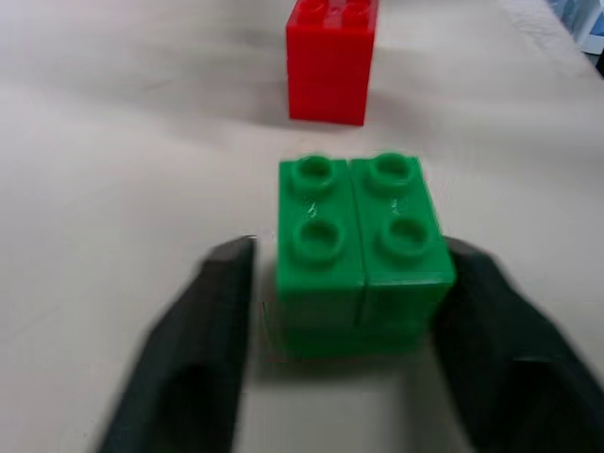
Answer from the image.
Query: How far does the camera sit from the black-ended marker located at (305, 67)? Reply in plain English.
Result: I don't see a black-ended marker.
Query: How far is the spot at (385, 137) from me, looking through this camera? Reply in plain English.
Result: 143 millimeters or so.
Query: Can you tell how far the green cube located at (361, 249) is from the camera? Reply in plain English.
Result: It's about 72 millimeters away.
